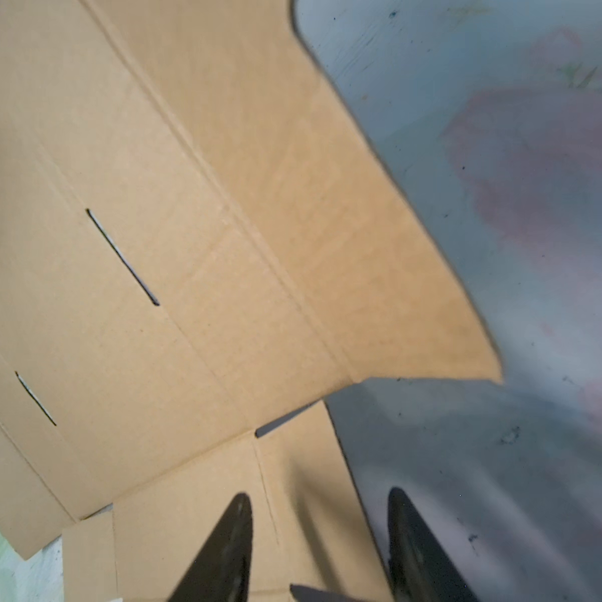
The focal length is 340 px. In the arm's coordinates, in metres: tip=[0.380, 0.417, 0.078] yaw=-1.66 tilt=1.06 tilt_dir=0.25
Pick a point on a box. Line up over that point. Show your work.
Box: at (205, 268)
Where the gripper would land: (382, 509)
Gap right in the image ≈ -0.015 m
Gap up in the image ≈ 0.059 m
Image right, in the arm's axes = (cos(yaw), sin(yaw)) = (cos(-1.66), sin(-1.66)) = (-0.089, -0.996)
Image up, in the arm's axes = (-sin(yaw), cos(yaw)) = (0.996, -0.089)
Move = gap right · image right + gap up · image up = -0.015 · (-0.089, -0.996) + 0.059 · (0.996, -0.089) = (0.060, 0.010) m
Target = tip + move = (0.380, 0.417) + (0.060, 0.010) = (0.440, 0.427) m
Length of the move = √(0.060² + 0.010²) = 0.061 m
Lined up to begin with (within 0.02 m)? 0.061 ≥ 0.02, so no
